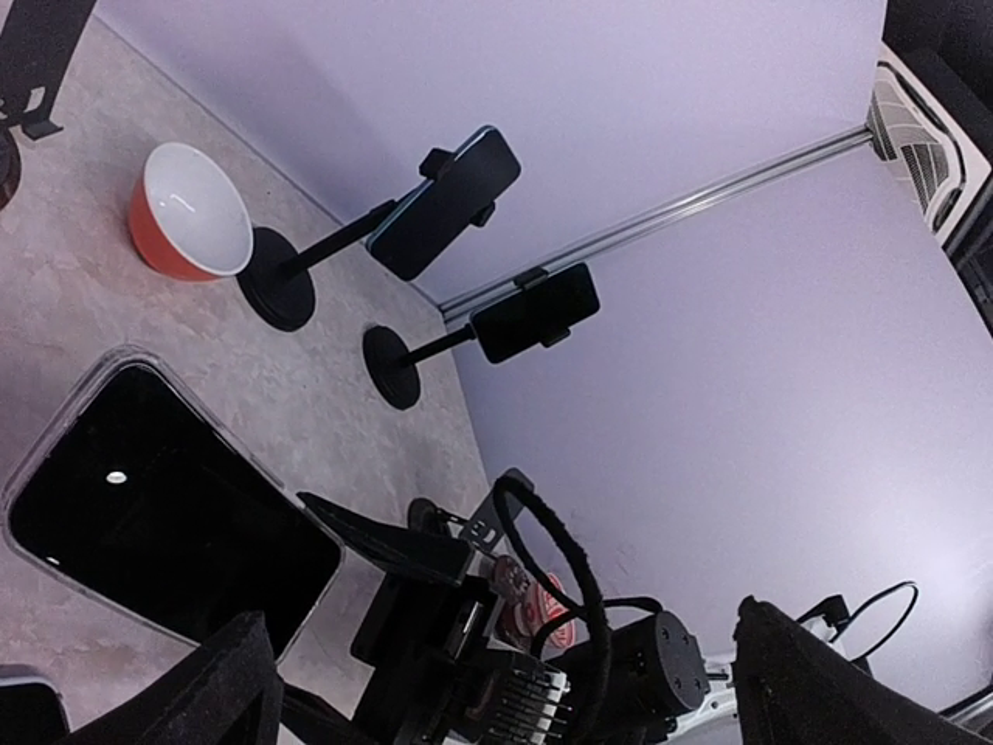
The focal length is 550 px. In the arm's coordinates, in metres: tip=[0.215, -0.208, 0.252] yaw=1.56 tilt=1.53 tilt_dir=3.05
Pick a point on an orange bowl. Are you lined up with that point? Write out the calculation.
Orange bowl: at (188, 216)
Spot straight below the gripper: (18, 695)
Gap right in the image: about -0.117 m (measured in the arm's xy plane; from this camera angle, the point appears right of the landing spot)
Gap up in the image: about 0.340 m
Image right, in the arm's axes = (cos(yaw), sin(yaw)) = (cos(1.56), sin(1.56)) = (0.011, 1.000)
Image up, in the arm's axes = (-sin(yaw), cos(yaw)) = (-1.000, 0.011)
Move = gap right * image right + gap up * image up = -0.117 * (0.011, 1.000) + 0.340 * (-1.000, 0.011) = (-0.341, -0.113) m
New position = tip + move = (0.215, -0.208) + (-0.341, -0.113) = (-0.126, -0.321) m
Length of the move = sqrt((-0.341)^2 + (-0.113)^2) = 0.359 m
Lined up (within 0.02 m)? 0.359 >= 0.02, so no
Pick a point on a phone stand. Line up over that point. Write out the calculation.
Phone stand: at (408, 232)
Spot straight below the gripper: (18, 695)
Gap right in the image: about -0.003 m
Gap up in the image: about 0.379 m
Image right, in the arm's axes = (cos(yaw), sin(yaw)) = (cos(1.56), sin(1.56)) = (0.011, 1.000)
Image up, in the arm's axes = (-sin(yaw), cos(yaw)) = (-1.000, 0.011)
Move = gap right * image right + gap up * image up = -0.003 * (0.011, 1.000) + 0.379 * (-1.000, 0.011) = (-0.379, 0.001) m
New position = tip + move = (0.215, -0.208) + (-0.379, 0.001) = (-0.164, -0.207) m
Length of the move = sqrt((-0.379)^2 + 0.001^2) = 0.379 m
Lined up to begin with (within 0.02 m)? 0.379 >= 0.02, so no
